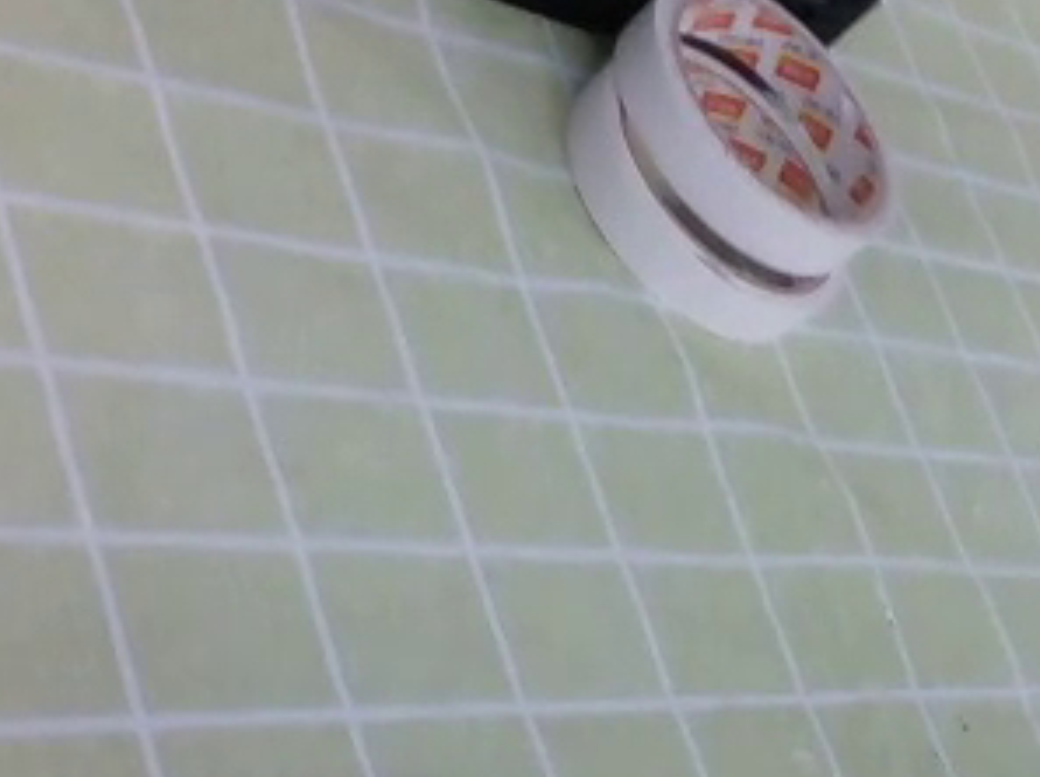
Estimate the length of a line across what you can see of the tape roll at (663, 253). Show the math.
Physical span ≈ 8.4 cm
Edge pixels: (568, 125), (790, 329)
Span in pixels = sqrt((790 - 568)^2 + (329 - 125)^2) = 301 px
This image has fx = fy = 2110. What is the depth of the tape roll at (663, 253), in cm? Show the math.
Depth = focal length * physical span / span in pixels = 2110 * 8.4 / 301 = 58.9 cm
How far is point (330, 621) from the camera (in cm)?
43.9
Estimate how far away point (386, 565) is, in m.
0.458
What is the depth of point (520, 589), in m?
0.484
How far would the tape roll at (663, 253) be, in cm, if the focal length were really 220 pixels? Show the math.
Depth = focal length * physical span / span in pixels = 220 * 8.4 / 301 = 6.1 cm
